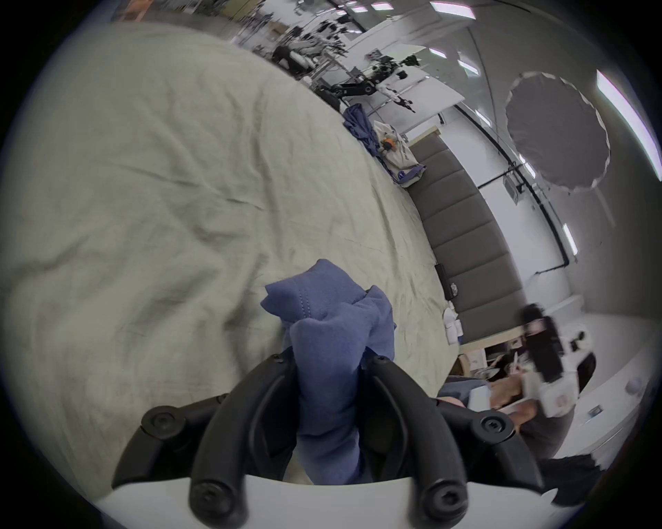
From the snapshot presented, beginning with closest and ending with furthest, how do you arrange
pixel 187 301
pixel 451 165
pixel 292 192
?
pixel 187 301, pixel 292 192, pixel 451 165

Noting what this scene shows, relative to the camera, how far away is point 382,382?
0.072 meters

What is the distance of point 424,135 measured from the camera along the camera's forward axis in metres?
0.913

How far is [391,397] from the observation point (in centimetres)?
6.2

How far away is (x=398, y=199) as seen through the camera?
2.377ft

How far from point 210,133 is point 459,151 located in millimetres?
8716

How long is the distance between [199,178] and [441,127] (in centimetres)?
969.7

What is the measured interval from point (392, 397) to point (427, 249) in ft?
2.682

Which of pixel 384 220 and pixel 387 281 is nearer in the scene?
pixel 387 281

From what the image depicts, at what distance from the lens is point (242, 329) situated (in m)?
0.142

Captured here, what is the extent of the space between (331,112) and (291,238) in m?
0.754

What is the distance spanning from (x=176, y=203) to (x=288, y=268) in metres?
0.128

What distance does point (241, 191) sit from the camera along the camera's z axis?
0.626 ft

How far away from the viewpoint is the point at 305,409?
0.082 metres

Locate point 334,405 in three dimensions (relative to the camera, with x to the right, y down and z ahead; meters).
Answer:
(0.002, 0.070, 0.082)

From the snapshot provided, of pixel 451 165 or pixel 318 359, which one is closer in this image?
pixel 318 359

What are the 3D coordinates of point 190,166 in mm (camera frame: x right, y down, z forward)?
(-144, -102, 149)

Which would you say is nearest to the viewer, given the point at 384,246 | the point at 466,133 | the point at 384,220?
the point at 384,246

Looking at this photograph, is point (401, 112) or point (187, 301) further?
point (401, 112)

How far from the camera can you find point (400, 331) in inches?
13.00

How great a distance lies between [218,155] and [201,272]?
5.72 inches

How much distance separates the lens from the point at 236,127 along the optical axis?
8.57 inches

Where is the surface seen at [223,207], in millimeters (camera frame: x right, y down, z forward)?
(-105, -57, 167)
